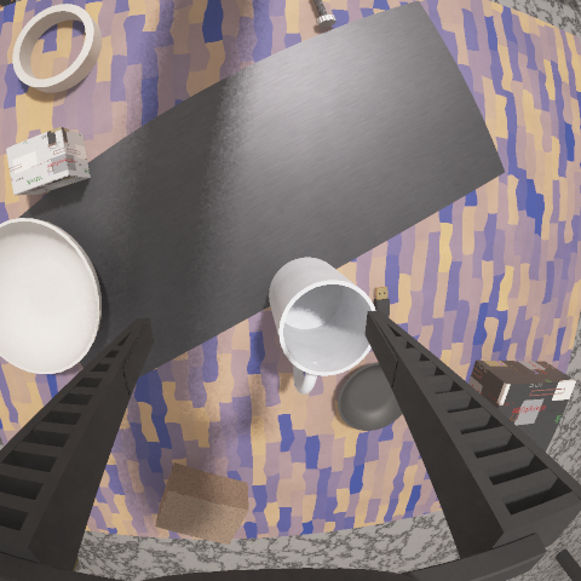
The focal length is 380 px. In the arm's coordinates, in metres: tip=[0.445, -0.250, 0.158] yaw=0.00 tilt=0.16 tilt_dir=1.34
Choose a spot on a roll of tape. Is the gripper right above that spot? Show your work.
Roll of tape: pixel (39, 29)
Spot straight below the gripper: (247, 249)
Gap right in the image ≈ -0.210 m
Gap up in the image ≈ 0.250 m
Image right, in the arm's axes = (cos(yaw), sin(yaw)) = (cos(0.00), sin(0.00)) = (1.000, 0.000)
Image up, in the arm's axes = (-sin(yaw), cos(yaw)) = (0.000, 1.000)
Move = gap right × image right + gap up × image up = -0.210 × (1.000, 0.000) + 0.250 × (0.000, 1.000) = (-0.210, 0.250) m
New position = tip + move = (0.445, -0.250) + (-0.210, 0.250) = (0.235, 0.000) m
Length of the move = √((-0.210)² + 0.250²) = 0.326 m
Lined up (within 0.02 m)? 0.326 ≥ 0.02, so no
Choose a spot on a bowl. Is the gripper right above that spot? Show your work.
Bowl: pixel (368, 400)
Spot straight below the gripper: (247, 249)
Gap right in the image ≈ 0.130 m
Gap up in the image ≈ -0.172 m
Image right, in the arm's axes = (cos(yaw), sin(yaw)) = (cos(0.00), sin(0.00)) = (1.000, 0.000)
Image up, in the arm's axes = (-sin(yaw), cos(yaw)) = (0.000, 1.000)
Move = gap right × image right + gap up × image up = 0.130 × (1.000, 0.000) + (-0.172) × (0.000, 1.000) = (0.130, -0.172) m
New position = tip + move = (0.445, -0.250) + (0.130, -0.172) = (0.575, -0.422) m
Length of the move = √(0.130² + (-0.172)²) = 0.216 m
Lined up (within 0.02 m)? 0.216 ≥ 0.02, so no
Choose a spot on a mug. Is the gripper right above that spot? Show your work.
Mug: pixel (318, 320)
Spot straight below the gripper: (247, 249)
Gap right in the image ≈ 0.069 m
Gap up in the image ≈ -0.073 m
Image right, in the arm's axes = (cos(yaw), sin(yaw)) = (cos(0.00), sin(0.00)) = (1.000, 0.000)
Image up, in the arm's axes = (-sin(yaw), cos(yaw)) = (0.000, 1.000)
Move = gap right × image right + gap up × image up = 0.069 × (1.000, 0.000) + (-0.073) × (0.000, 1.000) = (0.069, -0.073) m
New position = tip + move = (0.445, -0.250) + (0.069, -0.073) = (0.514, -0.323) m
Length of the move = √(0.069² + (-0.073)²) = 0.100 m
Lined up (within 0.02 m)? 0.100 ≥ 0.02, so no
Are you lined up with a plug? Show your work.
Plug: pixel (381, 300)
Spot straight below the gripper: (247, 249)
Gap right in the image ≈ 0.133 m
Gap up in the image ≈ -0.054 m
Image right, in the arm's axes = (cos(yaw), sin(yaw)) = (cos(0.00), sin(0.00)) = (1.000, 0.000)
Image up, in the arm's axes = (-sin(yaw), cos(yaw)) = (0.000, 1.000)
Move = gap right × image right + gap up × image up = 0.133 × (1.000, 0.000) + (-0.054) × (0.000, 1.000) = (0.133, -0.054) m
New position = tip + move = (0.445, -0.250) + (0.133, -0.054) = (0.578, -0.304) m
Length of the move = √(0.133² + (-0.054)²) = 0.144 m
Lined up (within 0.02 m)? 0.144 ≥ 0.02, so no
